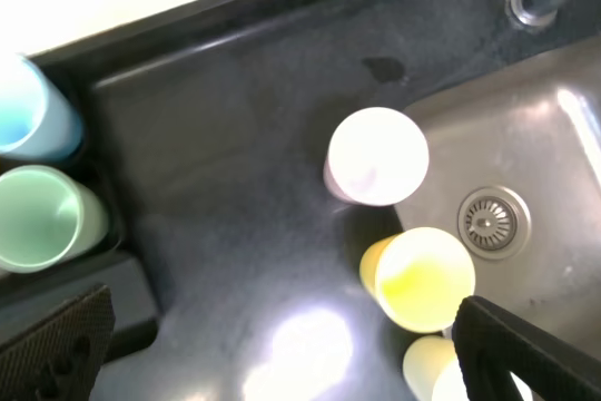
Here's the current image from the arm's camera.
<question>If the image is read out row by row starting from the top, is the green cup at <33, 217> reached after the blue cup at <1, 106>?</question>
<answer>yes</answer>
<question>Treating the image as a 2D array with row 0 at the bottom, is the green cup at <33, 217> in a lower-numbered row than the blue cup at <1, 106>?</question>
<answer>yes</answer>
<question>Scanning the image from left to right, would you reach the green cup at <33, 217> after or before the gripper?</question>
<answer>before</answer>
